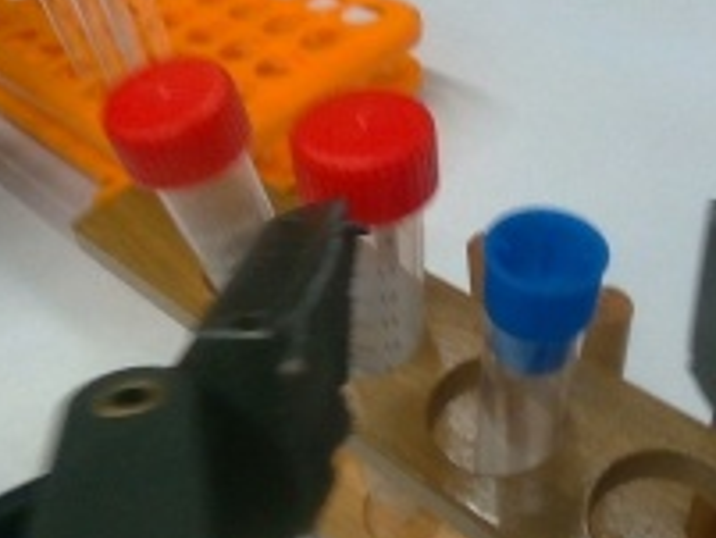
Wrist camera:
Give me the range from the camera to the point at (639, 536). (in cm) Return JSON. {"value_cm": 11.1}
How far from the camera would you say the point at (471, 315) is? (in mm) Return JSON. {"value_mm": 140}
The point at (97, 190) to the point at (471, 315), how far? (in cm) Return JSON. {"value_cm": 23.0}
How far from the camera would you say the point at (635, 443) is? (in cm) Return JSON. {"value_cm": 11.7}
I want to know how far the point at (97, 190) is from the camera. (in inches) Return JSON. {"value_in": 12.9}
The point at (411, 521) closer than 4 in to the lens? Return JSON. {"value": false}
